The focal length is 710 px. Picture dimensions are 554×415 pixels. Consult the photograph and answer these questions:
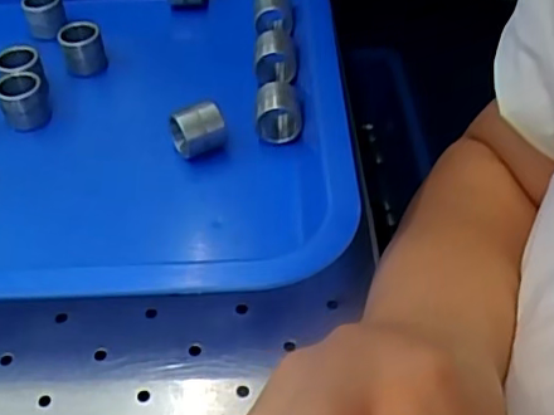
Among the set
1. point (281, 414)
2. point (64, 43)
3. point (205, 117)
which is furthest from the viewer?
point (64, 43)

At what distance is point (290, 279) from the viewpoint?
0.277m

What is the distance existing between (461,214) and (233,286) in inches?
4.55

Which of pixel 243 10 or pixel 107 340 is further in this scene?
pixel 243 10

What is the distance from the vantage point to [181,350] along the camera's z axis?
29.7cm

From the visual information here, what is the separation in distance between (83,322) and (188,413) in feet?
0.219

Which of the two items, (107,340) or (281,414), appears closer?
(281,414)

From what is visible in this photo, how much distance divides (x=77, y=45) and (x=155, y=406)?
0.762 feet

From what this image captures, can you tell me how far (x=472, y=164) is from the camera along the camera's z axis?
14.50 inches

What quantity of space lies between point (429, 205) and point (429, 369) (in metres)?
0.169

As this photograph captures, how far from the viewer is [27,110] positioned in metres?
0.386

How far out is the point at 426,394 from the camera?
0.562ft

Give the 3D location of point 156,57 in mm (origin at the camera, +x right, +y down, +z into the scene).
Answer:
(-84, -105, 491)

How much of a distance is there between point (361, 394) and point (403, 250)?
137 millimetres

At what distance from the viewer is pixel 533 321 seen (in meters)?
0.246

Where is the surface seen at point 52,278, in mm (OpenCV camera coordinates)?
(-89, 28, 278)

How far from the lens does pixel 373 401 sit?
0.562ft

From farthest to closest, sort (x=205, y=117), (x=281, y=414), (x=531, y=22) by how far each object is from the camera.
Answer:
(x=205, y=117), (x=531, y=22), (x=281, y=414)

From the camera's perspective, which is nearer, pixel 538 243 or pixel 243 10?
pixel 538 243

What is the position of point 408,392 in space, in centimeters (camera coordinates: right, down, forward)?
(3.2, 4.5, 17.2)

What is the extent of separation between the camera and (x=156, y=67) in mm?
486

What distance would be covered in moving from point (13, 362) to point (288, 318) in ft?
0.387

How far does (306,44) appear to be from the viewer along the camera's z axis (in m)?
0.415
